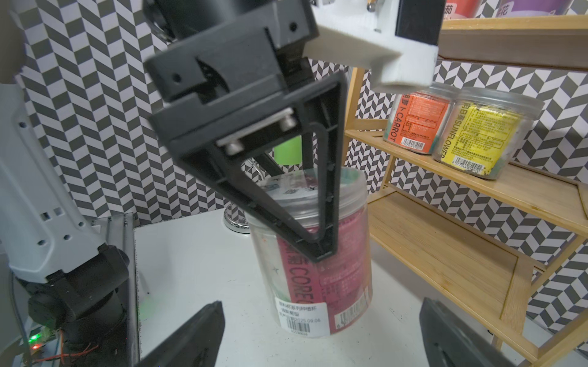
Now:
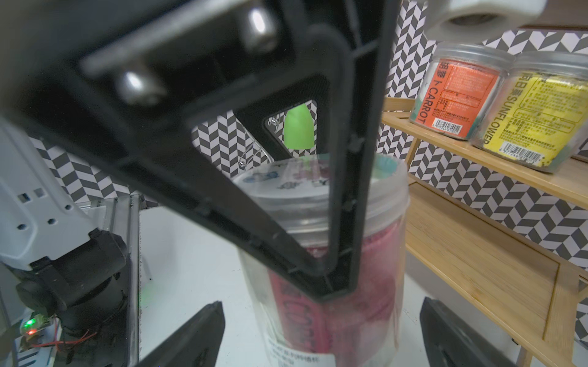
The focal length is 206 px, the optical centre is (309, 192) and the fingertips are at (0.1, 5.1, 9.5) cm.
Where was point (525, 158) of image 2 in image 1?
[471, 168]
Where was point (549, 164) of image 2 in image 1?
[489, 172]
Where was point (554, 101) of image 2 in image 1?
[486, 125]
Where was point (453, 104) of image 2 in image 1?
[416, 125]
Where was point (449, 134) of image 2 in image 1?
[415, 150]
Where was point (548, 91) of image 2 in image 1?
[481, 117]
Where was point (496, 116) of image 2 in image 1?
[448, 136]
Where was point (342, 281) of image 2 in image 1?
[328, 246]
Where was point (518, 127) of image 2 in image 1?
[464, 145]
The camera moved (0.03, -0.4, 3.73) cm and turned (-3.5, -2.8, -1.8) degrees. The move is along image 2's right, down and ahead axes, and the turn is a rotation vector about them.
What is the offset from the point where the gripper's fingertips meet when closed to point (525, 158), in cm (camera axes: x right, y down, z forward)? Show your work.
Same point in image 1: (471, 168)
Lens distortion: small
With the camera's turn undone = (471, 168) rotated by (3.5, 2.8, 1.8) degrees = (490, 159)
Parallax in x = 490 - 525 = -35 px
Pixels from centre = 490 - 309 = 181 px
Depth = (focal length × move right - pixels from centre × move ahead) / parallax = (206 × 0.03 - 181 × 3.73) / (-35) = (6.18 - 675.13) / (-35) = -668.95 / (-35) = 19.1 cm
Right of the camera = (x - centre x) × depth / focal length = (525 - 309) × 19.1 / 206 = 20.0 cm
Down from the camera = (y - centre y) × depth / focal length = (158 - 192) × 19.1 / 206 = -3.2 cm
From the fingertips = (right, down, depth) - fingertips = (20.0, -3.2, 19.1) - (0.1, 5.1, 9.5) = (19.9, -8.3, 9.6) cm
If I closed now, would that point be between the fingertips? no
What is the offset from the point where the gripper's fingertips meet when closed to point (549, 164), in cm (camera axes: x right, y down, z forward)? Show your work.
Same point in image 1: (489, 172)
Lens distortion: small
With the camera's turn undone = (489, 172) rotated by (3.5, 2.8, 1.8) degrees = (510, 164)
Parallax in x = 510 - 549 = -39 px
Pixels from centre = 510 - 309 = 201 px
Depth = (focal length × move right - pixels from centre × move ahead) / parallax = (206 × 0.03 - 201 × 3.73) / (-39) = (6.18 - 749.73) / (-39) = -743.55 / (-39) = 19.1 cm
Right of the camera = (x - centre x) × depth / focal length = (549 - 309) × 19.1 / 206 = 22.3 cm
Down from the camera = (y - centre y) × depth / focal length = (164 - 192) × 19.1 / 206 = -2.6 cm
From the fingertips = (right, down, depth) - fingertips = (22.3, -2.6, 19.1) - (0.1, 5.1, 9.5) = (22.2, -7.7, 9.6) cm
If I closed now, would that point be between the fingertips? no
